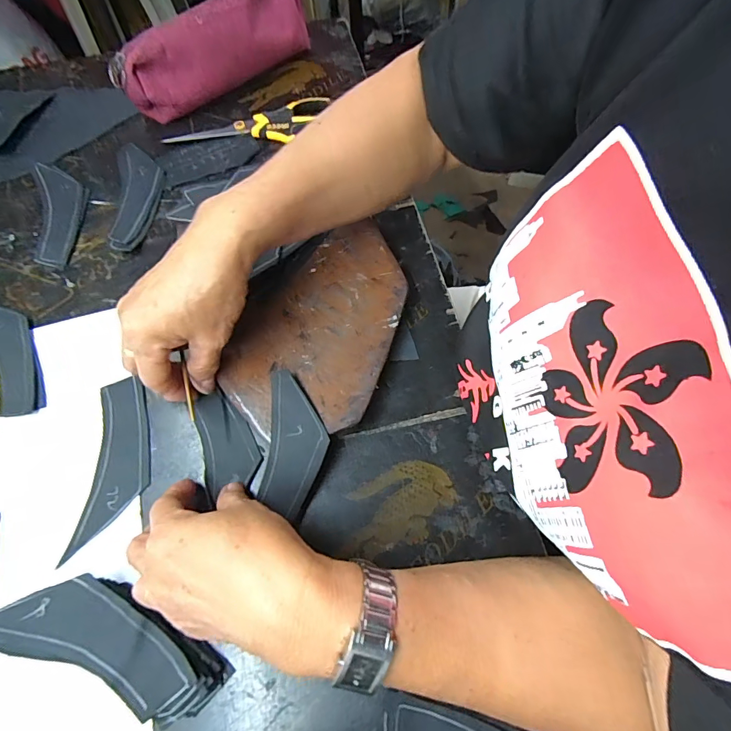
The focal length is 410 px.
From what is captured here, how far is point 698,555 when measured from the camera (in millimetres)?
144

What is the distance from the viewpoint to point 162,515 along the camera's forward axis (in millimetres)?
235

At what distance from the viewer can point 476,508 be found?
0.297m

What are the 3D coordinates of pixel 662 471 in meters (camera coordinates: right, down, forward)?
(0.117, 0.042, 0.158)

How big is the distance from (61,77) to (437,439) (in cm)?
61.1

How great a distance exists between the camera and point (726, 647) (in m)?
0.136

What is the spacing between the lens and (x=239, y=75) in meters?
0.478

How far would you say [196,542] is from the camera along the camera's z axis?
0.212m

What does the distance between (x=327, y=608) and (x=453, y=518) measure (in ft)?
0.442

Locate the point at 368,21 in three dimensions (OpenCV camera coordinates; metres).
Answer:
(0.015, -1.267, 1.544)

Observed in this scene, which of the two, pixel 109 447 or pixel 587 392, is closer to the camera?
pixel 587 392

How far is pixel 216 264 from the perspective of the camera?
0.859 ft

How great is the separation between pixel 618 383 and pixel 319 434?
195 millimetres

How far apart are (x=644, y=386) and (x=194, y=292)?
0.818 feet

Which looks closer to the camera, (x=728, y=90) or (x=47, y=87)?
(x=728, y=90)

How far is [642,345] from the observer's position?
0.580 feet

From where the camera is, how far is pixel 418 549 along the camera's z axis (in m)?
0.287

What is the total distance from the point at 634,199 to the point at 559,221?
0.119 feet

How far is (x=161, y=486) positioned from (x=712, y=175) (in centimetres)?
36.3

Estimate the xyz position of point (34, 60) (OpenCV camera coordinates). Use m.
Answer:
(-1.070, -0.989, 1.384)

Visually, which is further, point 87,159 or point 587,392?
point 87,159

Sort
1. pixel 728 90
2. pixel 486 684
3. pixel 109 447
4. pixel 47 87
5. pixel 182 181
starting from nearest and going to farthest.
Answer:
pixel 728 90 → pixel 486 684 → pixel 109 447 → pixel 182 181 → pixel 47 87

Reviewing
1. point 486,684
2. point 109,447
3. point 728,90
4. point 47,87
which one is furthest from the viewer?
point 47,87
